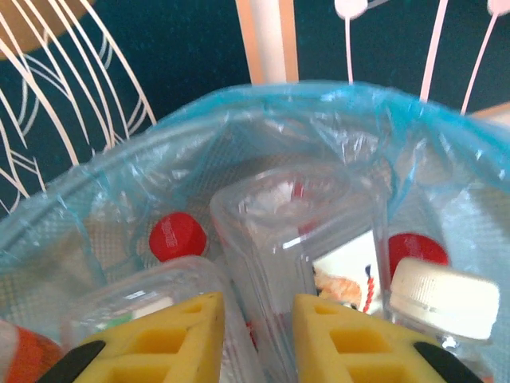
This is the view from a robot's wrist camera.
<question>For the red cap @ (178, 235), what's the left/right correction for the gripper, in centimeters?</question>
<answer>left 4.2 centimeters</answer>
<question>For the bottle @ (450, 305), what's the left/right correction for the gripper, in centimeters?</question>
<answer>right 6.4 centimeters</answer>
<question>Along the tool's pointing axis, how far past the tip is the bottle @ (450, 305), in centimeters?</question>
<answer>~0.8 centimeters</answer>
<question>The red cap @ (178, 235): still ahead of the fingertips after they advance 10 centimeters in the direction they face? (Y/N)</question>
<answer>N</answer>
